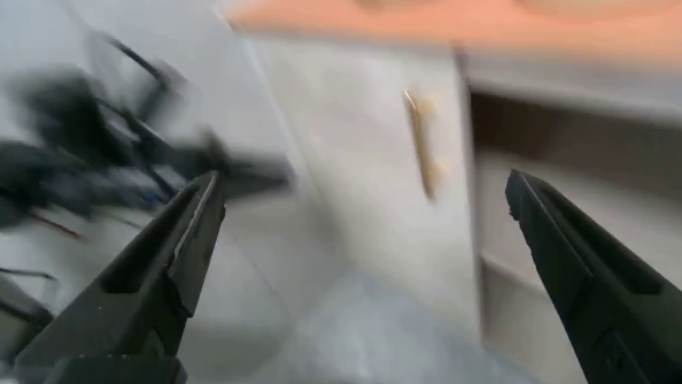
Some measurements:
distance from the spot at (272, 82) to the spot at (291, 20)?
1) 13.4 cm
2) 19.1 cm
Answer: 2) 19.1 cm
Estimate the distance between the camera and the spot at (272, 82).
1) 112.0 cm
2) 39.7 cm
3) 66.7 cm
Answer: 3) 66.7 cm
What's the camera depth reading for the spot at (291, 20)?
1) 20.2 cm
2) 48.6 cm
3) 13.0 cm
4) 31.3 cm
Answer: 2) 48.6 cm
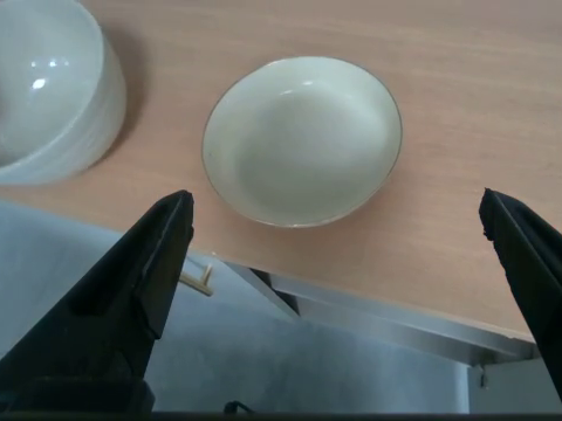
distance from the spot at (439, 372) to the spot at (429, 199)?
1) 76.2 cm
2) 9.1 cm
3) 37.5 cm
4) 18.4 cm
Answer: 1) 76.2 cm
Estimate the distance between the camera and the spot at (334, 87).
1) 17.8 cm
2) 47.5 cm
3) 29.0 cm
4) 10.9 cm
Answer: 3) 29.0 cm
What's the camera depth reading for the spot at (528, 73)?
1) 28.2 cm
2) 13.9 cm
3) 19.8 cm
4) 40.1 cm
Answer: 1) 28.2 cm
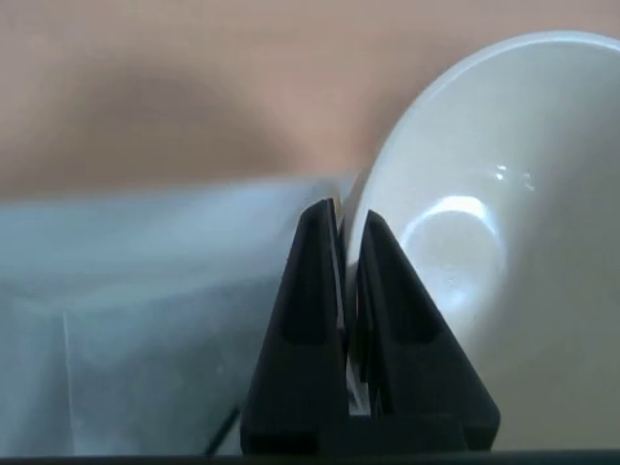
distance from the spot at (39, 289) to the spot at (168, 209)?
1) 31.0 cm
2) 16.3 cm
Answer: 1) 31.0 cm
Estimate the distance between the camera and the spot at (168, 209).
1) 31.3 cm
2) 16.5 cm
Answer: 1) 31.3 cm
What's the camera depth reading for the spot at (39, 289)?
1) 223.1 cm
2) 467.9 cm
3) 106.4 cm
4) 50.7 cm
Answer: 4) 50.7 cm
